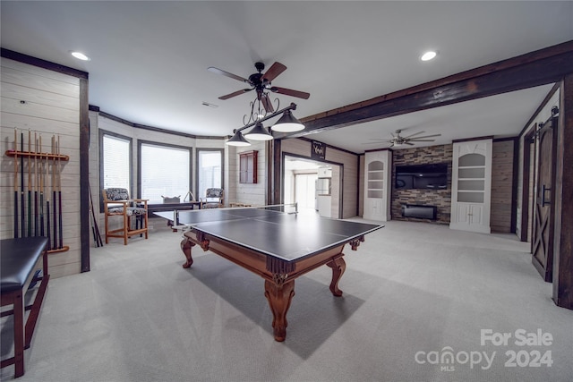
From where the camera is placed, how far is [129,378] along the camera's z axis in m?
1.34

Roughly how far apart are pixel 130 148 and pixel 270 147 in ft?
11.4

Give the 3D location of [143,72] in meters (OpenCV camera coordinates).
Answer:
(-1.95, -1.61, 2.88)

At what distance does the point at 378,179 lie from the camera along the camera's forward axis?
827 centimetres

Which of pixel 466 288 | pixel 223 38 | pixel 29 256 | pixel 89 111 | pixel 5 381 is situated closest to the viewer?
pixel 5 381

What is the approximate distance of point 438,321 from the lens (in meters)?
1.94

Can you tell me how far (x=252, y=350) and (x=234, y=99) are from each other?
3.54 metres

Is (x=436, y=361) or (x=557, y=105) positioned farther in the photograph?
(x=557, y=105)

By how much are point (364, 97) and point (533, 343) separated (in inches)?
134

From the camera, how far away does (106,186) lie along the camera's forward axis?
4664 mm

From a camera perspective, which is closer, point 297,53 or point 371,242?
point 297,53

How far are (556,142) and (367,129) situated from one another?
3115 millimetres

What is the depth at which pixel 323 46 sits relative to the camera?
226 centimetres

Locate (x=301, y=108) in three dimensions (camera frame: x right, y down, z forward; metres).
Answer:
(0.28, -1.58, 4.06)

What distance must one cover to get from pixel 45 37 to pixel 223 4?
6.82ft

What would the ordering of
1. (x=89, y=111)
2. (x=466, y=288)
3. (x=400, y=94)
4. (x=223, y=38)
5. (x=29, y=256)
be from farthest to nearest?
(x=89, y=111) → (x=400, y=94) → (x=466, y=288) → (x=223, y=38) → (x=29, y=256)

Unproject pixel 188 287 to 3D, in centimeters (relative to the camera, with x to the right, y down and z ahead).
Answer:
(-118, 116, 253)

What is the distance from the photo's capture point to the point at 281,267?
154cm

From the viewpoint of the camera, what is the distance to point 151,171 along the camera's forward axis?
5723 mm

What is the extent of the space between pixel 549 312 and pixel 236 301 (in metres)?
3.15

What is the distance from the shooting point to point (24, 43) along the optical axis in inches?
91.7

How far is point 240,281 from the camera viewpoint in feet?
8.91

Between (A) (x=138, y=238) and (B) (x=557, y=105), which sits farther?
(A) (x=138, y=238)
